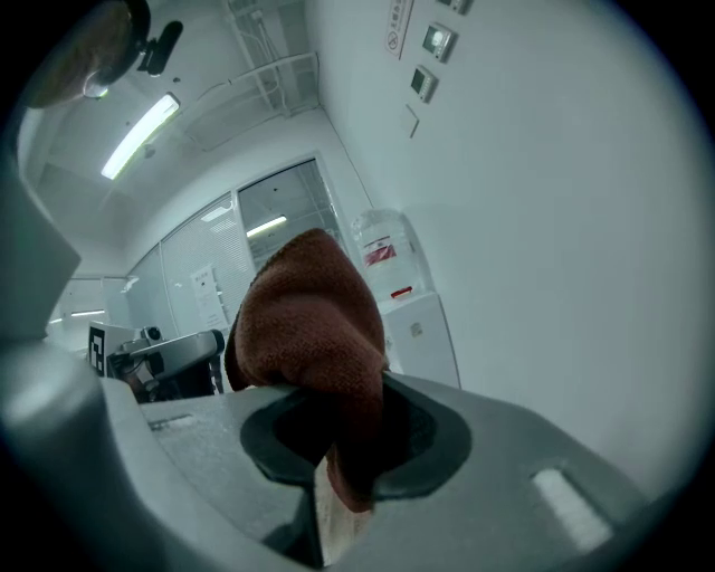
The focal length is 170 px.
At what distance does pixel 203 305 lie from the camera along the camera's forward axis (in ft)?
4.417

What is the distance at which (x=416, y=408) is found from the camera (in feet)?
0.213

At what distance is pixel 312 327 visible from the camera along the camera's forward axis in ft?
0.275

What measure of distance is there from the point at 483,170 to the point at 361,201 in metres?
1.181

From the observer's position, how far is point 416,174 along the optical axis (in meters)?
0.547

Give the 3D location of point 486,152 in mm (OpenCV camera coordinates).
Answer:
(271, -288, 253)

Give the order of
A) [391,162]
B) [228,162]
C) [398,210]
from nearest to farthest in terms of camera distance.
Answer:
1. [391,162]
2. [398,210]
3. [228,162]

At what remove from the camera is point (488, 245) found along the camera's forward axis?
1.210 ft

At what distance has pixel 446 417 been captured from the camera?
0.051 m

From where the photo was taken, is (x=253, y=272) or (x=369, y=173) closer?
(x=369, y=173)

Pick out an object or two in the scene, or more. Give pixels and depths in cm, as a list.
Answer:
- brown cloth (313, 336): 8.2 cm

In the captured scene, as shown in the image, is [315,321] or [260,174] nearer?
[315,321]

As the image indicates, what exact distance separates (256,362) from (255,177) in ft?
6.473

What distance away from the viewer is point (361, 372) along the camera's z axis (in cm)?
8.2

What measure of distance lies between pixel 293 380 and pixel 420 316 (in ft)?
2.374

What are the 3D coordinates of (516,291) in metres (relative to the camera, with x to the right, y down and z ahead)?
(0.380, 0.011, 0.322)

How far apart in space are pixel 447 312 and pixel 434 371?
302mm

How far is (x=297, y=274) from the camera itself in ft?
0.307
